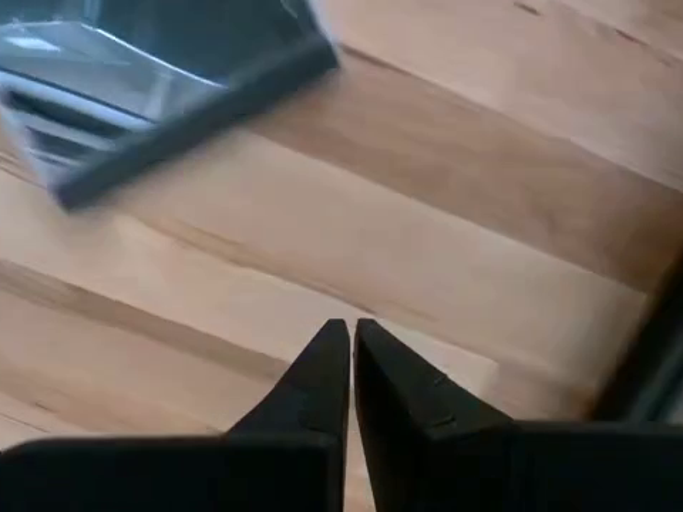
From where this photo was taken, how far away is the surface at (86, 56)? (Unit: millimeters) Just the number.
169
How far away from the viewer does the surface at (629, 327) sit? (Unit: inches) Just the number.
8.5
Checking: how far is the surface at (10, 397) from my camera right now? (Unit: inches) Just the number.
7.9
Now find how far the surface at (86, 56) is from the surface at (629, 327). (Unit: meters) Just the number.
0.255
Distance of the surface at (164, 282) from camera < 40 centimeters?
yep
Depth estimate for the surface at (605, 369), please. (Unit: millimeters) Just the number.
219
